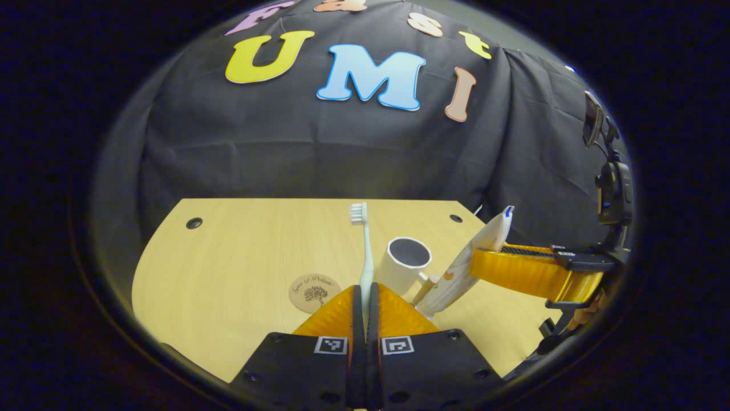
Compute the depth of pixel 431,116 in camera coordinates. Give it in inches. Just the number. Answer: 25.2
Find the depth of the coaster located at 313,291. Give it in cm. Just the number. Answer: 31.4
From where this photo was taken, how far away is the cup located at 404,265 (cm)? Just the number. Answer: 27.2
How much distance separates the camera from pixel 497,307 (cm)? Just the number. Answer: 29.9
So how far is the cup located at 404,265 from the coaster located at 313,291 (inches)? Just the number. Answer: 7.3
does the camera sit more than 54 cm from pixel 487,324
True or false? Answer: false
